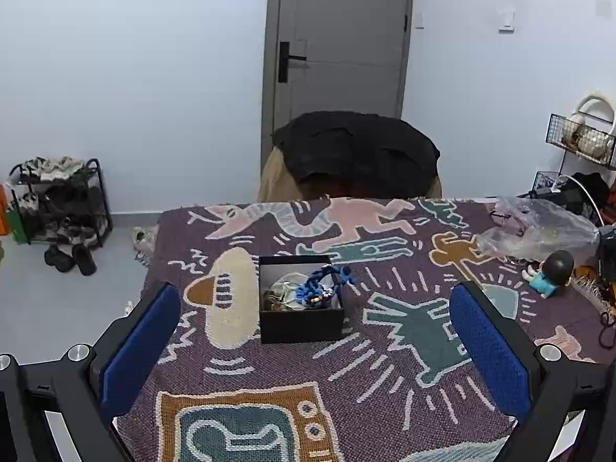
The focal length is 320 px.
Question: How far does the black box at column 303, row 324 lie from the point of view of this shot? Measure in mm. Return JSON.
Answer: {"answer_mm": 369}

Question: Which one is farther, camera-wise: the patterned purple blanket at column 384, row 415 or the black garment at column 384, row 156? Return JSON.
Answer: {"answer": "black garment"}

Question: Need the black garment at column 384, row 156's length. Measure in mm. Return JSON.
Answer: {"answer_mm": 479}

